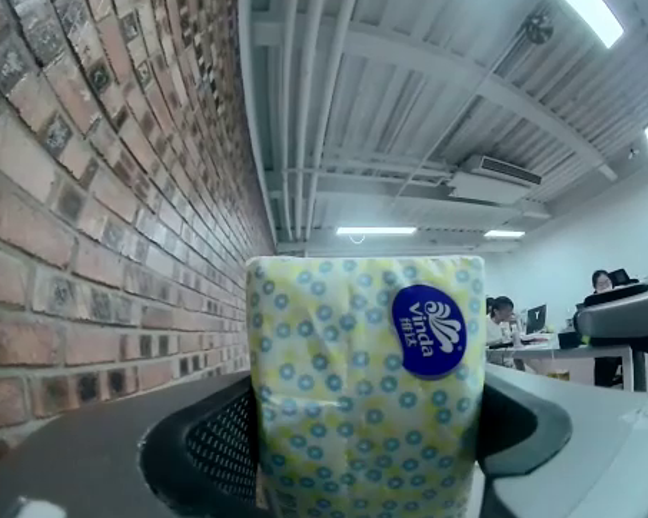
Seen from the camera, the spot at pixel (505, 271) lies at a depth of three hundred eighty-three centimetres.
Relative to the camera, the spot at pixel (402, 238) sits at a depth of three hundred sixty-five centimetres.
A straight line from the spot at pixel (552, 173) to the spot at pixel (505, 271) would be two hundred fifty centimetres long.
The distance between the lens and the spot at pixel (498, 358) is one hundred twenty-six centimetres.
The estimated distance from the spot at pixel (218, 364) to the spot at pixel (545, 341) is one hundred eighty-nine centimetres.
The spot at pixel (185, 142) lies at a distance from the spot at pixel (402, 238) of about three hundred sixty centimetres.
